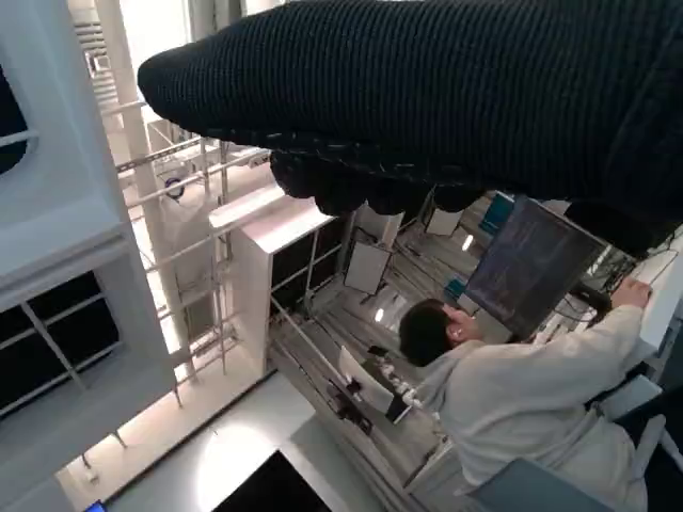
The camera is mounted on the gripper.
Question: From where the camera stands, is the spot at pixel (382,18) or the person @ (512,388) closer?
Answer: It's the spot at pixel (382,18).

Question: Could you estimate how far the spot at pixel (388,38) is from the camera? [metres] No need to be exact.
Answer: 0.06 m, roughly.

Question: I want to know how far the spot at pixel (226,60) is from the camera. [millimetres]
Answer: 74 mm, roughly.

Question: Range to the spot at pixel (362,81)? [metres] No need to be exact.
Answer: The camera is 0.06 m from the spot at pixel (362,81).

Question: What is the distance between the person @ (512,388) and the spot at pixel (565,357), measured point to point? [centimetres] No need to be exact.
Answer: Somewhere around 13 cm.

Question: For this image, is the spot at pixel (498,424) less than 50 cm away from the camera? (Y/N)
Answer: N.

